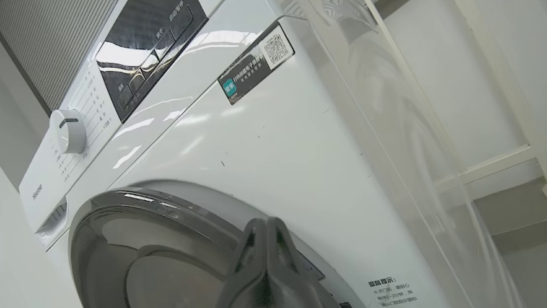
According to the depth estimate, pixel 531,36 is 34.7 inches from the camera.
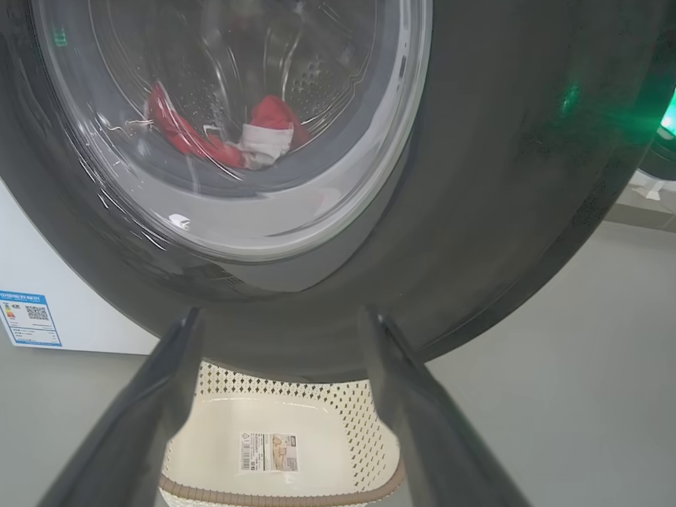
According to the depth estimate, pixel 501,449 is 24.4 inches from the camera.
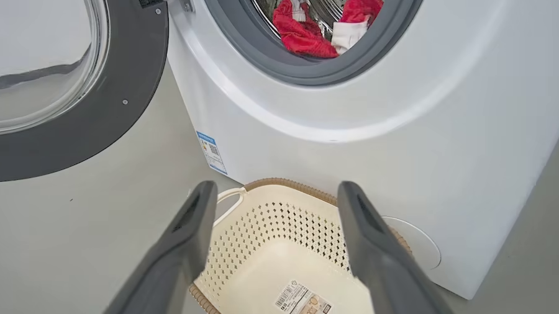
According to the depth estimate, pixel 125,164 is 34.2 inches from the camera.
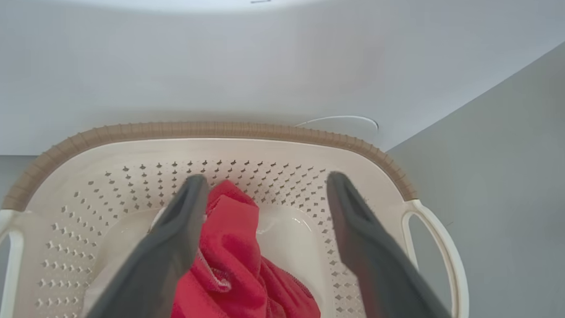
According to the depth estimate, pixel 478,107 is 23.3 inches from the camera.
